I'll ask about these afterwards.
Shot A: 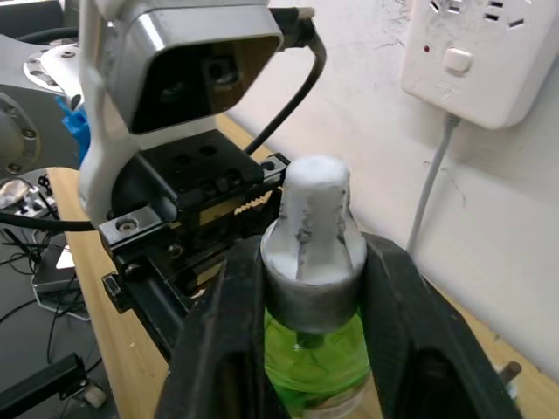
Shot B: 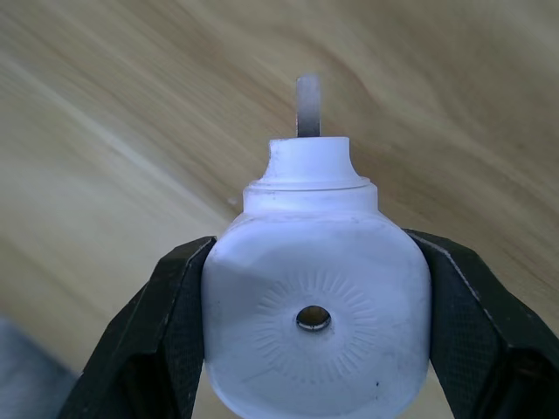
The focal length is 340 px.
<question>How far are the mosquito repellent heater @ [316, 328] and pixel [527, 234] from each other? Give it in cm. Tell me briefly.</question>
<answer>About 9.6 centimetres.</answer>
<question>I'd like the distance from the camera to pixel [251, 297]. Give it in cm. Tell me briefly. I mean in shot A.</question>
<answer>6.8 centimetres, roughly.</answer>
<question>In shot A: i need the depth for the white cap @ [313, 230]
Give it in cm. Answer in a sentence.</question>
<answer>Its depth is about 7.4 centimetres.</answer>
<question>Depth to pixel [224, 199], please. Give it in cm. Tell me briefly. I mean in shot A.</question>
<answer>About 12.7 centimetres.</answer>
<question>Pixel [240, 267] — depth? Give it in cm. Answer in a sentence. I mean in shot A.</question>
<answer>It's about 7.6 centimetres away.</answer>
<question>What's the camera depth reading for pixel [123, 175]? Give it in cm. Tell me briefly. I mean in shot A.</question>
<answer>12.9 centimetres or so.</answer>
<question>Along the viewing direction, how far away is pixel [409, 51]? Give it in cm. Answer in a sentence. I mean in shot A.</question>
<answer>Pixel [409, 51] sits about 23.4 centimetres away.</answer>
